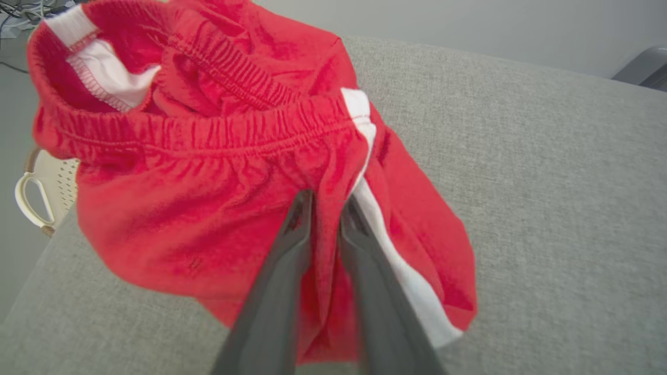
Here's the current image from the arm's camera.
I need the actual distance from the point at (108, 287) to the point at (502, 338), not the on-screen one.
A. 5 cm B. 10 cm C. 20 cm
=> C.
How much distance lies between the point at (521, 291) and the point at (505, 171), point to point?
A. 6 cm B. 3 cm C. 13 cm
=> A.
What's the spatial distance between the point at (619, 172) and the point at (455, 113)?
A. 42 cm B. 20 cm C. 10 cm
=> C.
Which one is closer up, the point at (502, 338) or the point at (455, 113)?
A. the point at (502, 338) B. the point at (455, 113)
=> A.
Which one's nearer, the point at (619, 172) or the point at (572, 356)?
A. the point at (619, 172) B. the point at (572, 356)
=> B.
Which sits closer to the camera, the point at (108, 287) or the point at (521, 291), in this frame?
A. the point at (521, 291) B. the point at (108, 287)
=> A.
